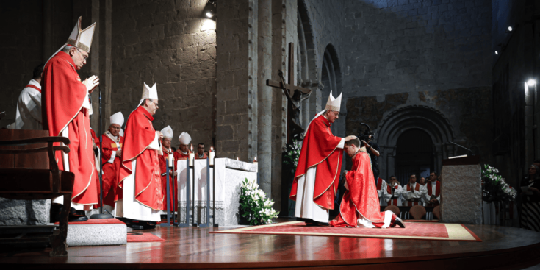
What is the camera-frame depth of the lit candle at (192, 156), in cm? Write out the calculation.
Edge pixels: (191, 143), (190, 166)
Actual span across the view ≈ 31.9 cm
Span in the image = √((191 - 190)² + (166 - 143)²) = 23 px
Focal length ≈ 470 px
Depth = focal length · actual span / span in the image = 470 · 31.9 / 23 = 651.9 cm
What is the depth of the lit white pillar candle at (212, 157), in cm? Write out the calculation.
Edge pixels: (212, 146), (211, 165)
Actual span across the view ≈ 25.6 cm
Span in the image = √((212 - 211)² + (165 - 146)²) = 19 px
Depth = focal length · actual span / span in the image = 470 · 25.6 / 19 = 633.3 cm
